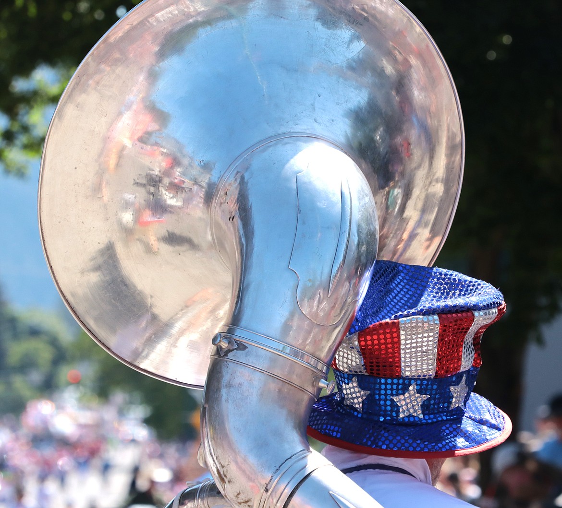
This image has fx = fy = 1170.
<question>How far does the sequined hat located at (414, 369) sit from the white star on hat located at (410, 402)? Reply in plain English.</question>
<answer>Just about 0.05 m.</answer>
<question>The hat brim located at (412, 437): how long? Reply in plain English.</question>
<answer>About 0.29 m, I think.</answer>
<question>In the real world, how wide is the sequined hat located at (414, 369)? Reply in plain English.</question>
<answer>About 0.28 m, judging by the image.</answer>
